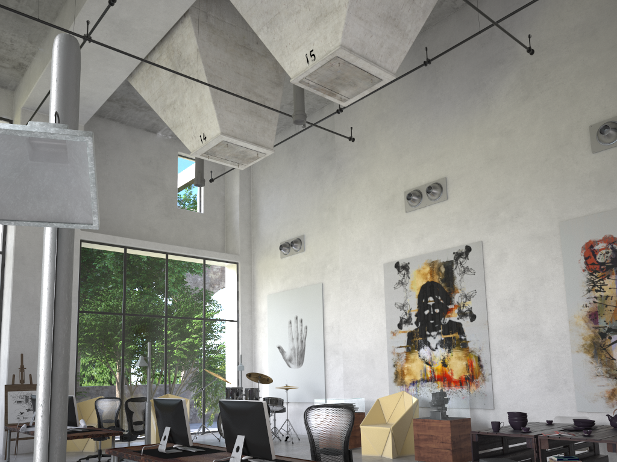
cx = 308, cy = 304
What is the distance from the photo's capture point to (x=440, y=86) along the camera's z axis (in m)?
10.6

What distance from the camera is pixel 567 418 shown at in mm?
7618

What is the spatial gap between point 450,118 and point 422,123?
2.27 feet

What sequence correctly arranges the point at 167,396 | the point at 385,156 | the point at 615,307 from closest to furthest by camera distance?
the point at 615,307 < the point at 385,156 < the point at 167,396

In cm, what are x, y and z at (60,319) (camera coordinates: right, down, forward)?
(-46, 3, 98)

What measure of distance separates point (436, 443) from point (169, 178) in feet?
35.7

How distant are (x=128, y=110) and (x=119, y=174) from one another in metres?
1.67

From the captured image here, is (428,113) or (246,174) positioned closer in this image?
(428,113)

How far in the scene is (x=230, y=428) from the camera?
15.2 feet

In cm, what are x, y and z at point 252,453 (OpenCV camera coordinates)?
(-47, 125, 442)

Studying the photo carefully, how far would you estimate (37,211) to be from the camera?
43.2ft

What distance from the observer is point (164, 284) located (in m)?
34.6

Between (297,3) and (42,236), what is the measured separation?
801cm

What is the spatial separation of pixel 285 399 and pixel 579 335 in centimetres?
800

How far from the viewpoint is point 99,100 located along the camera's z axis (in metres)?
12.0

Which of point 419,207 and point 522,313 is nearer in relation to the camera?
point 522,313

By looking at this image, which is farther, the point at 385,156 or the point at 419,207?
the point at 385,156

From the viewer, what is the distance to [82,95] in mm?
11766

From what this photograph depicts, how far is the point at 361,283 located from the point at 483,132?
4.00 metres

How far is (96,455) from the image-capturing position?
9866mm

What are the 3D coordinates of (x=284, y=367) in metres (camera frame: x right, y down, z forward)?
(-0.65, 1.73, 14.40)

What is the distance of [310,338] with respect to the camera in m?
13.7

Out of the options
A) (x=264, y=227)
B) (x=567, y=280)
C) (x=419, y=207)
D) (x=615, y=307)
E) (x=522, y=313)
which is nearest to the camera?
(x=615, y=307)
